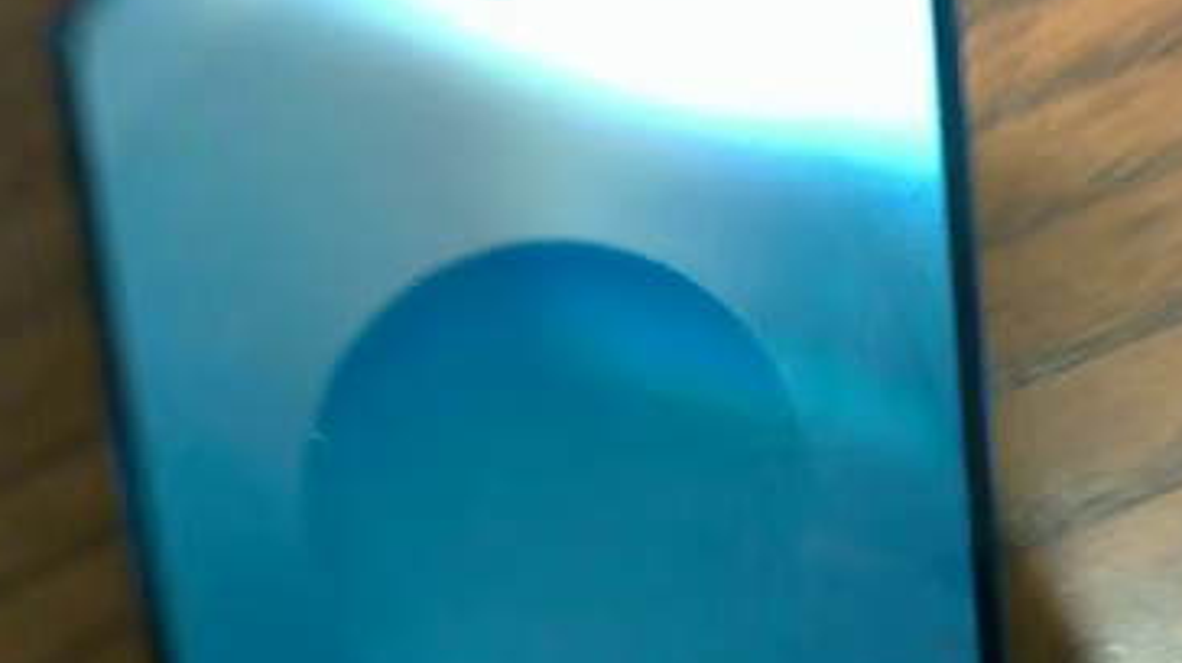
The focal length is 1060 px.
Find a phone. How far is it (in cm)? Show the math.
Location: (521, 160)
Opposite edges: (138, 534), (984, 447)
Size in pixels = √((984 − 138)² + (534 − 447)²) = 850 px
Physical size ≈ 7.8 cm
Distance from the camera = focal length × physical size ÷ size in pixels = 1060 × 7.8 ÷ 850 = 9.7 cm
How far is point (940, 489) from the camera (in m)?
0.096
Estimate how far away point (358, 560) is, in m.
0.094
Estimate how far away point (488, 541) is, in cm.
9.4
